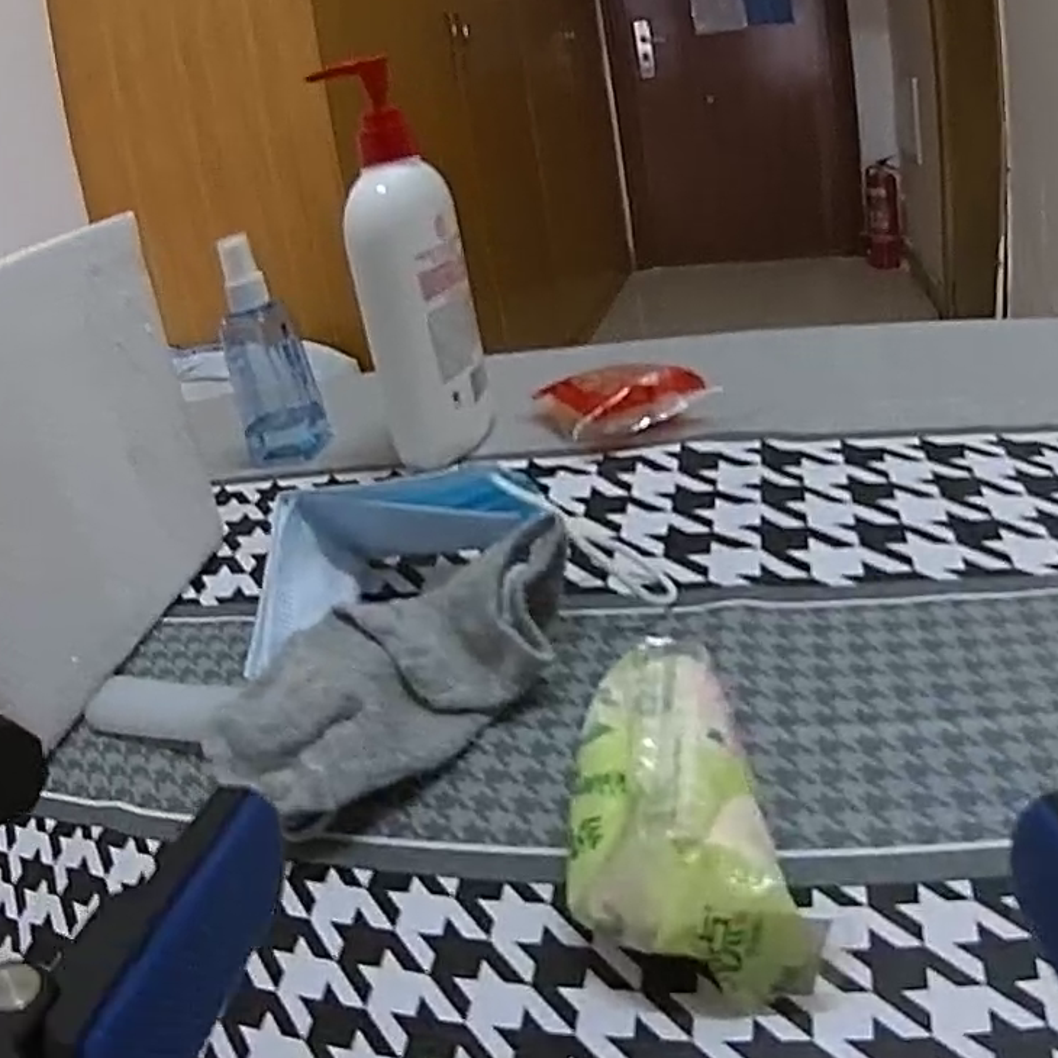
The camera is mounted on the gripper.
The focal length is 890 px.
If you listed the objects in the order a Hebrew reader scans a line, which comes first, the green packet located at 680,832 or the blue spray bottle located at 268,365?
the green packet
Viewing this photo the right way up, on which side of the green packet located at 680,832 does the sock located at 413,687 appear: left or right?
left
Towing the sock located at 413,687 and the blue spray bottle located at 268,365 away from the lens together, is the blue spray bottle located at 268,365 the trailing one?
no
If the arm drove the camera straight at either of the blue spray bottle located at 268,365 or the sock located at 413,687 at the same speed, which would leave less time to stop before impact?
the sock
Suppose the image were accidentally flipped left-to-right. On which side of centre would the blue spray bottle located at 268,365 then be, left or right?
right
